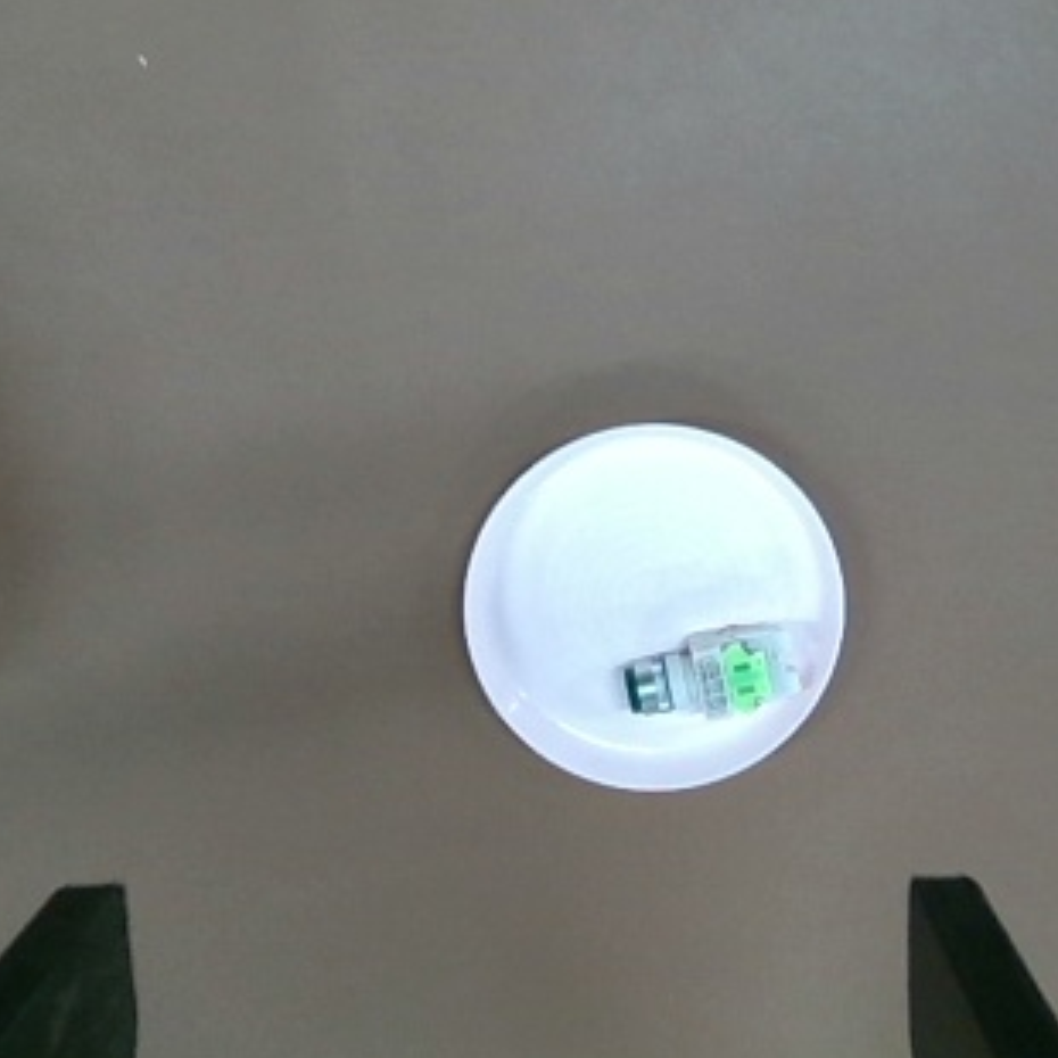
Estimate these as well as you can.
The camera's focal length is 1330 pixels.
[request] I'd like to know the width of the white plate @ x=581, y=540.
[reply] 0.186 metres
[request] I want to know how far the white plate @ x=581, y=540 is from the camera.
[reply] 0.648 metres
